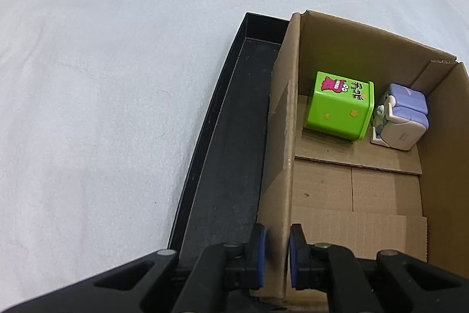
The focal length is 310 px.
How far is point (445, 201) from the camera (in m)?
0.23
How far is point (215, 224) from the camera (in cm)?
23.1
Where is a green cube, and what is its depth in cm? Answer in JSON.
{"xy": [342, 107], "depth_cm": 23.7}
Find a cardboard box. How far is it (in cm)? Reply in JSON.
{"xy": [428, 202], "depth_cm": 25.5}
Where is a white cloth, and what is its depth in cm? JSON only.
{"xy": [93, 38], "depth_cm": 28.8}
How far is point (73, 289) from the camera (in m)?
0.06
